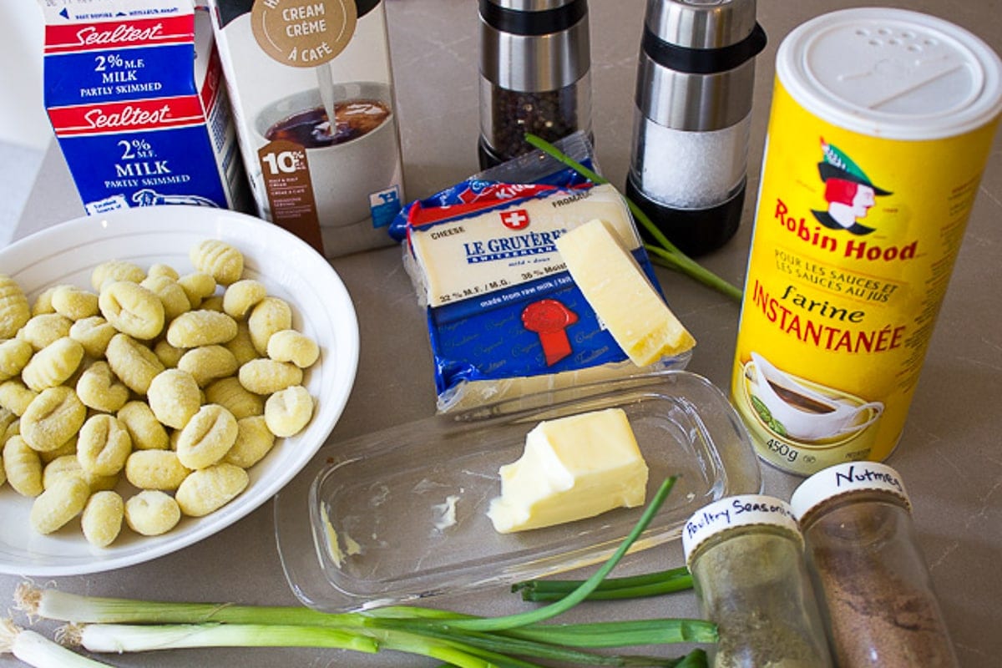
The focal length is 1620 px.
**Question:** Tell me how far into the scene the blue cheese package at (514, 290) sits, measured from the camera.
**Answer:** 68.0 centimeters

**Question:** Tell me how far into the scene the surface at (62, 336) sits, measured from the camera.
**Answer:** 65.0 centimeters

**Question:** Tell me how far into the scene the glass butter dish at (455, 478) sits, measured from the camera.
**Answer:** 64.0 centimeters

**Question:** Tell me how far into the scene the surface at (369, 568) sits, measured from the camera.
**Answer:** 61.4 centimeters

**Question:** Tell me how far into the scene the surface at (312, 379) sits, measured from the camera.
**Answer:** 65.3 centimeters

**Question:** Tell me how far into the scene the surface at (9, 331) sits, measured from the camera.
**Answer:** 65.8 centimeters

